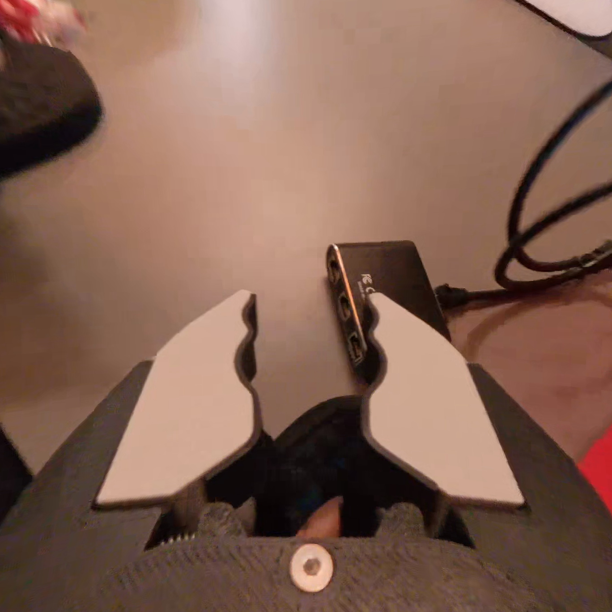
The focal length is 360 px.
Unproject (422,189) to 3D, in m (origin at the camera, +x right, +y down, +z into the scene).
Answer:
(0.085, -0.084, 0.262)

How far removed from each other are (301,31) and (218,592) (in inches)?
15.53

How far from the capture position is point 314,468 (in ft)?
0.52

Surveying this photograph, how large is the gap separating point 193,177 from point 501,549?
0.25 meters

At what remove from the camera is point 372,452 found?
0.229 feet

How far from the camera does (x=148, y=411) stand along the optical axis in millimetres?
78

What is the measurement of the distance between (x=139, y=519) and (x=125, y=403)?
0.094 feet

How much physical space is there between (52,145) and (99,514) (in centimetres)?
26.0

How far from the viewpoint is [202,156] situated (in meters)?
0.25

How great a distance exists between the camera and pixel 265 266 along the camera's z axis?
222 millimetres

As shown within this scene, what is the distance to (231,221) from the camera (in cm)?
23.4

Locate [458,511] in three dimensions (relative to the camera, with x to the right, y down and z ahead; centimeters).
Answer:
(2.6, 3.5, 6.0)

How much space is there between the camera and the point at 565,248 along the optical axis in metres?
0.25

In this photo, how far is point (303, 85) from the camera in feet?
0.97

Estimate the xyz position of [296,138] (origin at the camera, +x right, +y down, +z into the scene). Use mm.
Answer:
(-6, -123, 270)

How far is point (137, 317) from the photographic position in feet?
0.66
